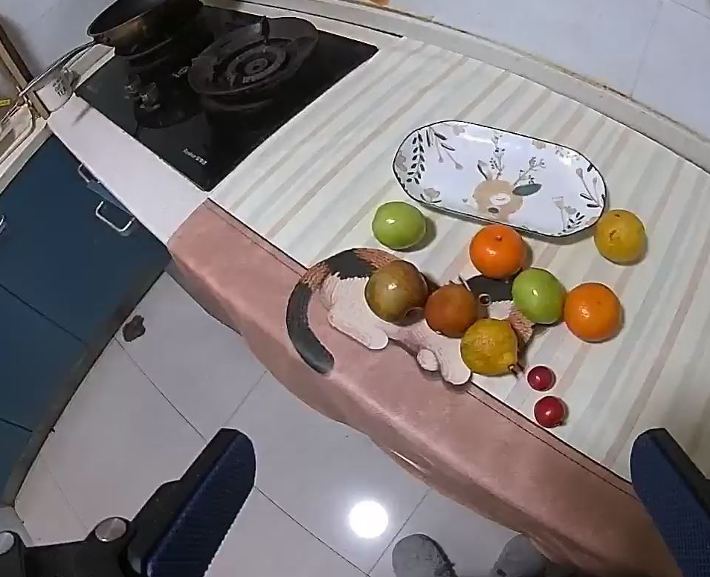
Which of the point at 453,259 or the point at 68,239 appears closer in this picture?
the point at 453,259

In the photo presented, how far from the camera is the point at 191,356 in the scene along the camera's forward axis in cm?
144.2

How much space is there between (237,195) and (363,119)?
0.223 metres

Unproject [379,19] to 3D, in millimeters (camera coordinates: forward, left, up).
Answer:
(778, -26, 520)

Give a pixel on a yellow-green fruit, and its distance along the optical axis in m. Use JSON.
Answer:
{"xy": [488, 345], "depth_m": 0.424}

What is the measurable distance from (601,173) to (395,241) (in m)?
0.288

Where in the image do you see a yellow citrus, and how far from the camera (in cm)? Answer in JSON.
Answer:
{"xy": [619, 236], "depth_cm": 44.9}

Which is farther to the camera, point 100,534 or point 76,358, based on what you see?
point 76,358

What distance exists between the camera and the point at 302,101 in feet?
2.354

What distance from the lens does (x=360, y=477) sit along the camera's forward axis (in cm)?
116.6

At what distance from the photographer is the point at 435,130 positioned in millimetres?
607

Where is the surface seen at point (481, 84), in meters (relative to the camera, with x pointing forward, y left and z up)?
(0.674, -0.195, 0.337)

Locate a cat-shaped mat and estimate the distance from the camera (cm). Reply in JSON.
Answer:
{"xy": [349, 305], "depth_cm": 52.9}

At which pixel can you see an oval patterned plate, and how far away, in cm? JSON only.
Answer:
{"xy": [499, 178], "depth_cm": 57.0}

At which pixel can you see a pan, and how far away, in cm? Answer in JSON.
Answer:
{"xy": [156, 9], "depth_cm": 77.7}

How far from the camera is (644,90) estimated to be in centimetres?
52.9

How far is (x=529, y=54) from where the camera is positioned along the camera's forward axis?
0.633 meters

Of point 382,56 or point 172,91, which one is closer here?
point 382,56

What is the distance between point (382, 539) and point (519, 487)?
2.722 feet

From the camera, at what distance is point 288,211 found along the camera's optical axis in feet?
2.010

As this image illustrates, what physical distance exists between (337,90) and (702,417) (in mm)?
718

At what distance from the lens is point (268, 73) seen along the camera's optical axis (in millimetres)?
737
